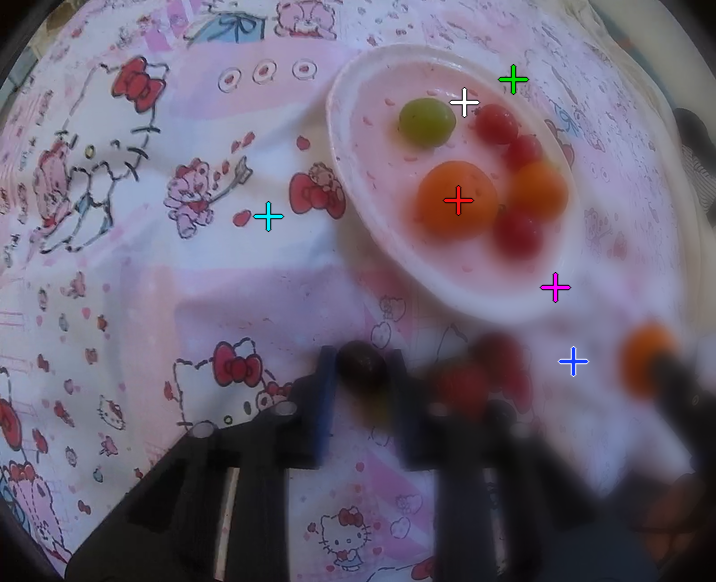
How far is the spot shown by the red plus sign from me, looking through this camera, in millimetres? 118 mm
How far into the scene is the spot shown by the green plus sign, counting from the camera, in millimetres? 175 mm
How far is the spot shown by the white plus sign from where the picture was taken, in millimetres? 166 mm
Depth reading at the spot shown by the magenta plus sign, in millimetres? 146 mm
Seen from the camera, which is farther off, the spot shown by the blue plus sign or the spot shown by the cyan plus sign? The spot shown by the blue plus sign
